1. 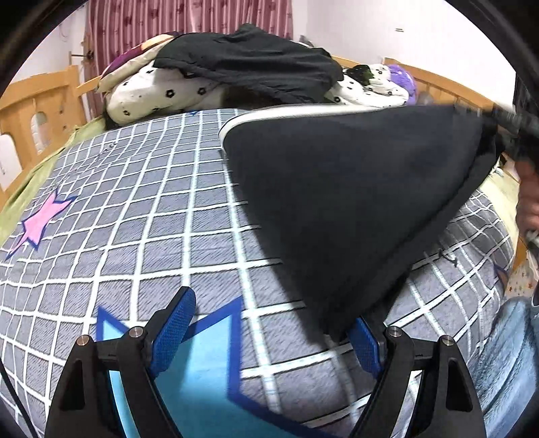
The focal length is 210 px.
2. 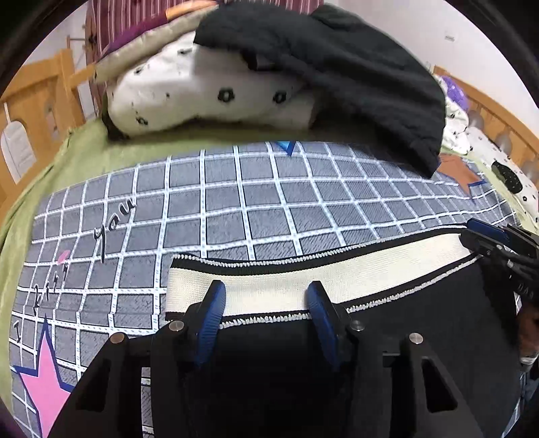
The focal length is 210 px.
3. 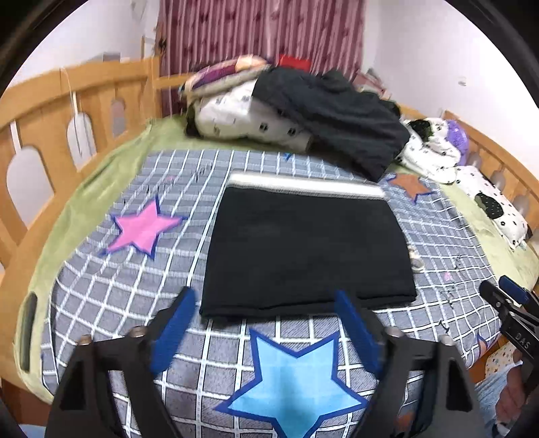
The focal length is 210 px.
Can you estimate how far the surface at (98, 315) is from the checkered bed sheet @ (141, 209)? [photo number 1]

They're about 123 mm apart.

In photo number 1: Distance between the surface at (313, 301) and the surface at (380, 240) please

Around 48 mm.

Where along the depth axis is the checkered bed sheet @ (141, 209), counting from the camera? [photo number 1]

The camera is 194 mm from the checkered bed sheet @ (141, 209).

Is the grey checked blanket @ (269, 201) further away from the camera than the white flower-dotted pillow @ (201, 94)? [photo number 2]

No.

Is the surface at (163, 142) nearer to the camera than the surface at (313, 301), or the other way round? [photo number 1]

That's the surface at (313, 301).

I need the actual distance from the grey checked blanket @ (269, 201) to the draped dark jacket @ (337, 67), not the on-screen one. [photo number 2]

About 219 mm, straight-line.

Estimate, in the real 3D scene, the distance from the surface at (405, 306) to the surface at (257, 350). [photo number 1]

approx 110 mm

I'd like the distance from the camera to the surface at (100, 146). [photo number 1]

That's 344 mm.

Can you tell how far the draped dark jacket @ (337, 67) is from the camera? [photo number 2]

About 206 mm.

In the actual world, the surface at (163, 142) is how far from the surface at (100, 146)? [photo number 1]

It comes to 204 mm.

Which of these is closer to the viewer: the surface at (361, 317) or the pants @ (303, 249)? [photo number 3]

Going with the surface at (361, 317).

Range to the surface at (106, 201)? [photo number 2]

I'd estimate 194 mm.

